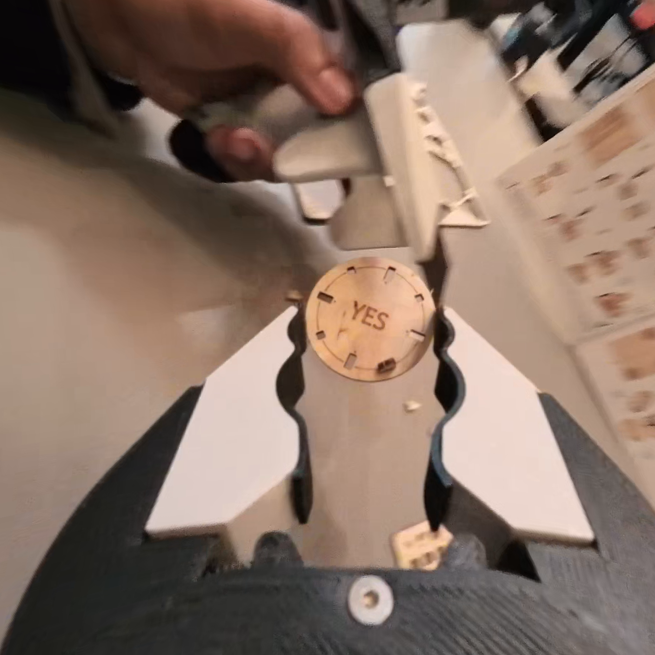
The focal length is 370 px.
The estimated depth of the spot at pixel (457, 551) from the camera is 5.5 centimetres.
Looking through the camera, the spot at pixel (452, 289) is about 29.3 centimetres away.
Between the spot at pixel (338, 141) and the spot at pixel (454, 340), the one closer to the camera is the spot at pixel (454, 340).
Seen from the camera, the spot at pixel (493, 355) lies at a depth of 9.9 centimetres.
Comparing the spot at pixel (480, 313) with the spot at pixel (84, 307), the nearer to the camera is the spot at pixel (84, 307).
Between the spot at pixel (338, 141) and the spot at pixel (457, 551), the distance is 14.3 centimetres.
